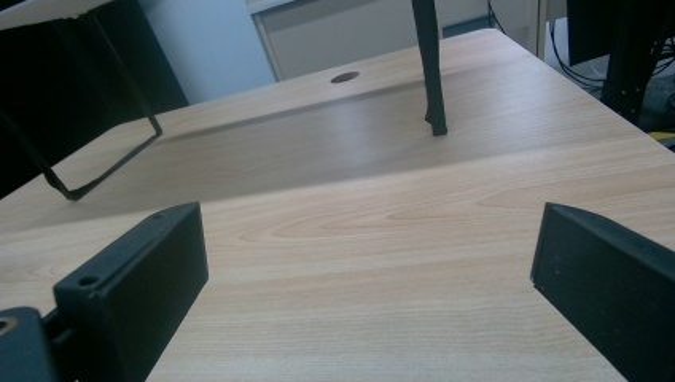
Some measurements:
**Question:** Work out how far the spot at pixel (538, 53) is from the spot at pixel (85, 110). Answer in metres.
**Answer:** around 2.017 m

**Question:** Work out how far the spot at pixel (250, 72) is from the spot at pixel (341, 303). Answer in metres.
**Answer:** around 1.793 m

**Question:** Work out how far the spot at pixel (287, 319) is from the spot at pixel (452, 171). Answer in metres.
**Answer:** around 0.158 m

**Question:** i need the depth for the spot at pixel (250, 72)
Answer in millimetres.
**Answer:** around 1785 mm

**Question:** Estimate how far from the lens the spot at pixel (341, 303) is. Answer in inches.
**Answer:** around 7.3 in

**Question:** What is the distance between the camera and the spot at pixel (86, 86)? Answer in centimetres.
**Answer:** around 138.5 cm

